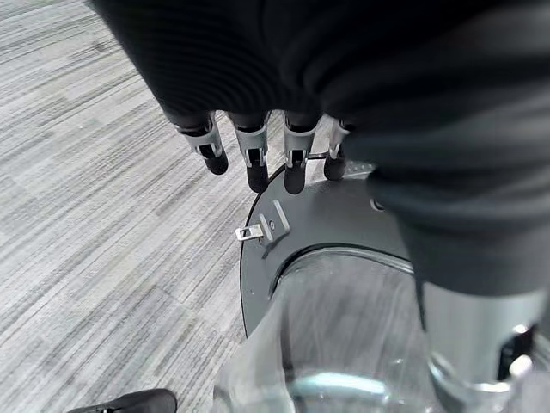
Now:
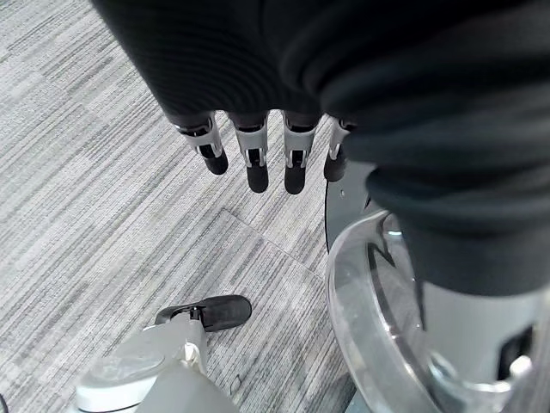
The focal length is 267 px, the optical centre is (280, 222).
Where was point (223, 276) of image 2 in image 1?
[146, 366]
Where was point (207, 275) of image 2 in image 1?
[127, 366]
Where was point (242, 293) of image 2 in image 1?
[168, 386]
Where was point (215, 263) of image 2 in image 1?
[138, 351]
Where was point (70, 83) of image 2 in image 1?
out of view
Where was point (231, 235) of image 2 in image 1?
[161, 316]
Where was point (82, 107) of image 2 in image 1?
[8, 178]
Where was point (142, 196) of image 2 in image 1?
[60, 274]
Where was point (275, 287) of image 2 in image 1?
[207, 375]
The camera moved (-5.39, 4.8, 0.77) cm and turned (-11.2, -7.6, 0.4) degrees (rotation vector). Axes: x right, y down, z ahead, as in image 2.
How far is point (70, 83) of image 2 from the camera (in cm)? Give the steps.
Same point in image 1: out of view, so can't triangulate
Depth by eye ≈ 55.9 cm
